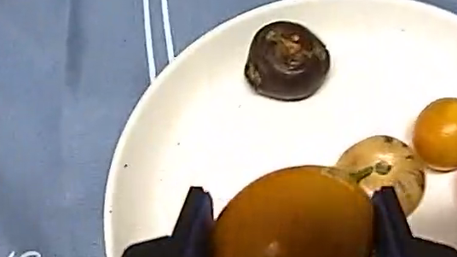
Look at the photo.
Input: Keeping the dark fruit near (286, 61) where it is, which way must the white plate near (196, 130) be moved to reach it, right or left?
Output: right
Input: Estimate the width of the dark fruit near (286, 61): is it below 1 inch?
Output: no
Input: In this photo, which way must the white plate near (196, 130) travel vertically to reach the dark fruit near (286, 61): up or down?
Output: up
